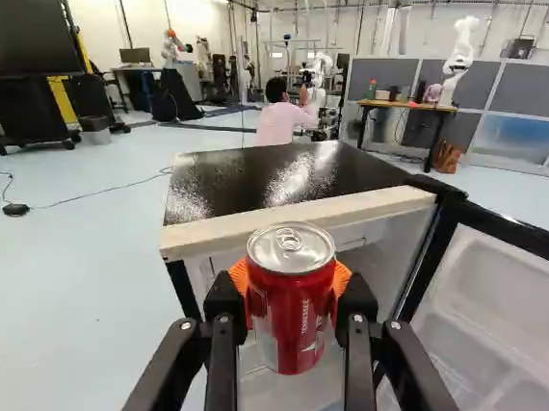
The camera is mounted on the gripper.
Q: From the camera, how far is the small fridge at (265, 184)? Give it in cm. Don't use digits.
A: forty-five centimetres
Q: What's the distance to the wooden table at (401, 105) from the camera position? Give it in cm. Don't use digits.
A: two hundred sixty-four centimetres
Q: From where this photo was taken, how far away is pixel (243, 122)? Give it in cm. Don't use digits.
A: five hundred thirty-three centimetres
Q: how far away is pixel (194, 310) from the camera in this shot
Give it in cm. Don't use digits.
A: thirty-five centimetres
